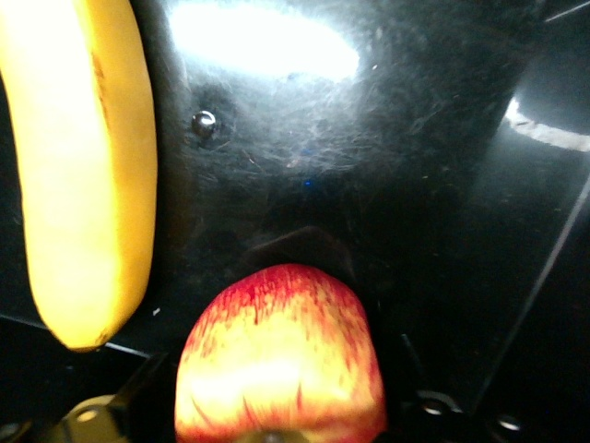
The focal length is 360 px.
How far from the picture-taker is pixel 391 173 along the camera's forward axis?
0.139 metres

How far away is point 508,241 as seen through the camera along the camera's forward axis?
143 mm

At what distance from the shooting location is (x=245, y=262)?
15.1 cm

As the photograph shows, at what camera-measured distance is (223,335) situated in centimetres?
10.6

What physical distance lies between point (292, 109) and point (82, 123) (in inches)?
2.74

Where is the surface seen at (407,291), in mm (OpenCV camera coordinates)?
(46, 28, 151)

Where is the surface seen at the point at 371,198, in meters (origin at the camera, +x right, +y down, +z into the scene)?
(0.029, -0.011, 0.142)

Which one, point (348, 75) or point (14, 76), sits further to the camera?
point (348, 75)

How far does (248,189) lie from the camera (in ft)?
0.468

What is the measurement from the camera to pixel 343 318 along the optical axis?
0.112 meters

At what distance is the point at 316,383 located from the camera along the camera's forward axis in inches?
3.70

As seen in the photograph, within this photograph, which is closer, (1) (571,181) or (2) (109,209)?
(2) (109,209)

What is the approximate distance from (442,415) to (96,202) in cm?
12.2

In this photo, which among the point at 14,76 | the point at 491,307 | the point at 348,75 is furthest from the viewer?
the point at 491,307

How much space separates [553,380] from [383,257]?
0.276ft

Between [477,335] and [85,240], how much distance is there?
15.8 centimetres

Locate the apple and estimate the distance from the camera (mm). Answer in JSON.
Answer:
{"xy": [277, 370], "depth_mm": 95}

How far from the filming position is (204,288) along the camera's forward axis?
15.4 cm
